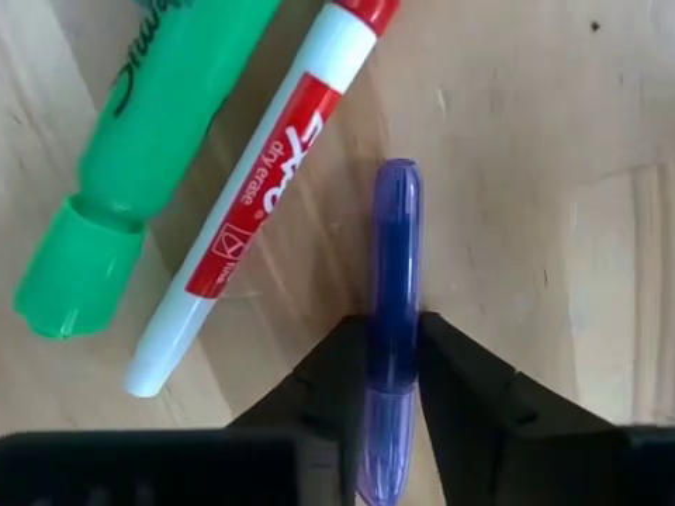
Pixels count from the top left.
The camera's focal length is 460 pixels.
Point to a green highlighter, then give the depth in centimeters.
(124, 183), 7.1 cm
Give a pixel on a purple marker, and its distance along the optical axis in centimeters.
(394, 267), 8.5 cm
